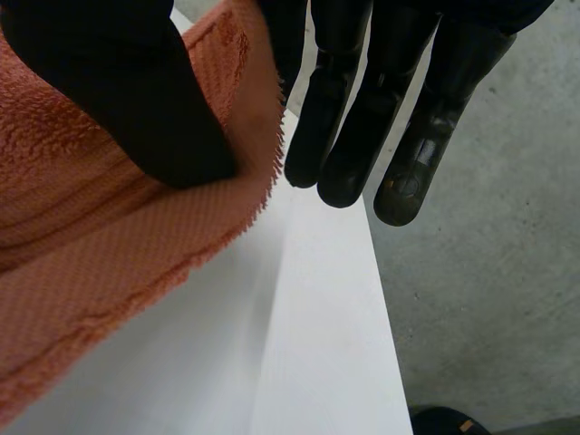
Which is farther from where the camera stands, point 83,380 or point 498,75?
point 498,75

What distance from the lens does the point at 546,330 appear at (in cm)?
81.1

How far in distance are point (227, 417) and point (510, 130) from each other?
647mm

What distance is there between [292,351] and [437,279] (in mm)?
656

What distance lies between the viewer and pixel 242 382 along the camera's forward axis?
15.9 cm

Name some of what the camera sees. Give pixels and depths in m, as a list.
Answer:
- grey floor (470, 299): 0.786 m

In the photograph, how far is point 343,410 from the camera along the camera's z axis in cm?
19.8

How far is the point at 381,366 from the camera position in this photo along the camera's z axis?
0.258 meters

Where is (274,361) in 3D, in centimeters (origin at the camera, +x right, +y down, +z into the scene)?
(-0.6, 7.5, 18.2)

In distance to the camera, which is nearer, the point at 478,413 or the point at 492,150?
the point at 492,150

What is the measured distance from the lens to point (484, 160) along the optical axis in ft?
2.055

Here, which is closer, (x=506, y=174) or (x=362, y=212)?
(x=362, y=212)

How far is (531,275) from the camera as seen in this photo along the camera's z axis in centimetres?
73.8

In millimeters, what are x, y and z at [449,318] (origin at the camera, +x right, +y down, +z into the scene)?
(378, 241, 822)

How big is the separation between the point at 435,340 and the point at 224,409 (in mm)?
845

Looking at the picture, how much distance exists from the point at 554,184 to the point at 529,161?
0.228ft

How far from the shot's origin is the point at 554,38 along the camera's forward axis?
527 millimetres

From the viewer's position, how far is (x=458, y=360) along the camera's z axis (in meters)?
0.890
